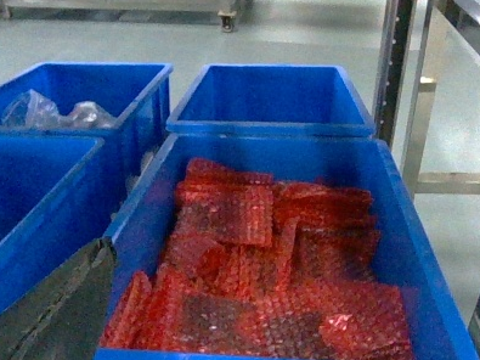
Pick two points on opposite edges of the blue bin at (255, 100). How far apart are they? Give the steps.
Actual size ≈ 35.0 cm
Opposite edges: (181, 100), (361, 100)
Size in pixels = 361 - 181 = 180 px
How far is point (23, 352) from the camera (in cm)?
6.8
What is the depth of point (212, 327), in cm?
48.5
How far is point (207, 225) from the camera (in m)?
0.672
